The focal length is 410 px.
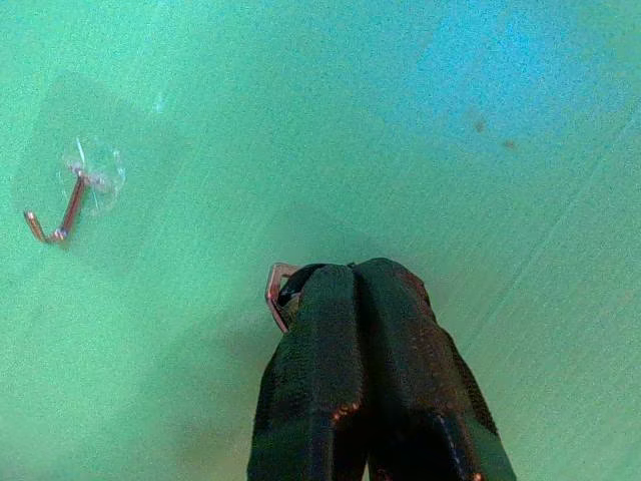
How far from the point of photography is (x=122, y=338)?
14.1cm

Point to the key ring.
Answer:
(277, 288)

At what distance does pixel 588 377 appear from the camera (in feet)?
0.375

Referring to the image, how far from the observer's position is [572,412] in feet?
0.383

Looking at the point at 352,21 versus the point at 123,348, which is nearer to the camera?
the point at 352,21

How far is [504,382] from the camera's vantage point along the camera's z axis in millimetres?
118

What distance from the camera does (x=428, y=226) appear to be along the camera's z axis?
0.380 feet

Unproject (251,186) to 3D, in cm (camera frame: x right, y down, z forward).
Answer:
(-2.1, -1.5, 12.6)

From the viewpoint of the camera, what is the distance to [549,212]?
0.360 ft

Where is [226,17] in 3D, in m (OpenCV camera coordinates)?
(-0.029, -0.066, 0.123)

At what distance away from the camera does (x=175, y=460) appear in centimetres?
14.3

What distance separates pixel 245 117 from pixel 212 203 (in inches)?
1.13

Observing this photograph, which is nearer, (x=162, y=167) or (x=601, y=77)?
(x=601, y=77)

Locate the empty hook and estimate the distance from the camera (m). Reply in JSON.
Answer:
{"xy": [74, 203], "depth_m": 0.139}

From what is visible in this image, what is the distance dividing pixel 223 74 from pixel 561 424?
0.145m

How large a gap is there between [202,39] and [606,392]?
15.8 cm

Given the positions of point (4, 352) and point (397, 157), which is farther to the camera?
point (4, 352)

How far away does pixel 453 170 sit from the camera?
11.3 centimetres

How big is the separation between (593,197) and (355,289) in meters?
0.073
